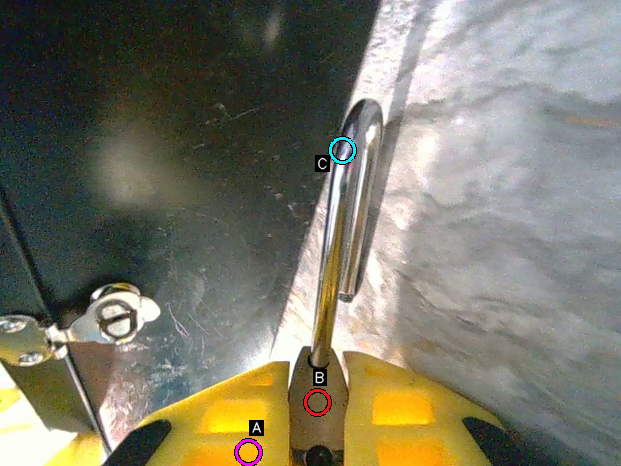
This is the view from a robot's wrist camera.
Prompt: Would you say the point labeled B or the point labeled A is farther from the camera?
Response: the point labeled B

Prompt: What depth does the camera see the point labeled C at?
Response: 7.1 centimetres

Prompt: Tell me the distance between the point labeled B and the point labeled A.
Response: 2.4 centimetres

